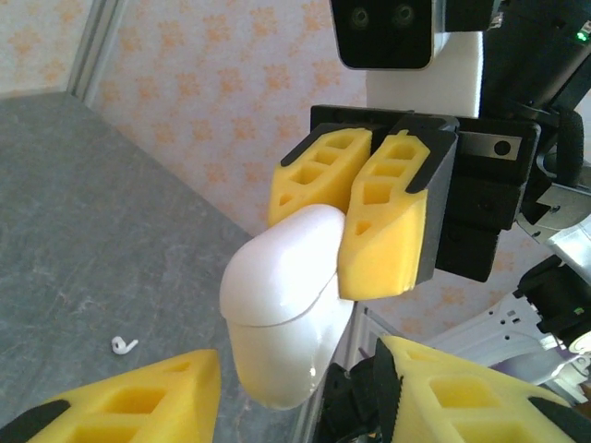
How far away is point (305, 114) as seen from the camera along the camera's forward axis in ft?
2.28

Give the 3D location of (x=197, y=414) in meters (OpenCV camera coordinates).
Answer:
(-0.019, 0.039, 0.072)

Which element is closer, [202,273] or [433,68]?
[433,68]

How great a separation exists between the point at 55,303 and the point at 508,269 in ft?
2.57

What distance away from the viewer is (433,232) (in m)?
0.13

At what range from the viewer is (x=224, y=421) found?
46.6 centimetres

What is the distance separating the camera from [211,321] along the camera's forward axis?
56.1 cm

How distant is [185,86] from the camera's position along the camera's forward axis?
0.73 metres

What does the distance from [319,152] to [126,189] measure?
595 mm

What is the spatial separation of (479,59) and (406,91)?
1.19 inches

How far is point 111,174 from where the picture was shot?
2.140 feet

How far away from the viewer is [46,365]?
39.2 centimetres

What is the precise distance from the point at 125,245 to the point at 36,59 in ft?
1.30

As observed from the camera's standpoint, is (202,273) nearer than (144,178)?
Yes

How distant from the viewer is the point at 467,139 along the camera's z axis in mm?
151

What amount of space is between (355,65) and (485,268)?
0.339 feet

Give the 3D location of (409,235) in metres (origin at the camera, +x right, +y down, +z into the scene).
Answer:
(0.036, 0.004, 0.109)

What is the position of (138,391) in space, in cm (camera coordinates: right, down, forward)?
(-2.9, 3.2, 6.9)

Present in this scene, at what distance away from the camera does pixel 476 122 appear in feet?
0.49

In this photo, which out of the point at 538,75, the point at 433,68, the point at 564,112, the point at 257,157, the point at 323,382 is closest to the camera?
the point at 433,68

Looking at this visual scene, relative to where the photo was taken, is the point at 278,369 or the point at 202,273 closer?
the point at 278,369

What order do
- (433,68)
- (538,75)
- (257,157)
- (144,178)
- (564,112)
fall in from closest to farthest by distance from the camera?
(433,68) → (538,75) → (564,112) → (144,178) → (257,157)

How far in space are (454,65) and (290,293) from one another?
124 millimetres
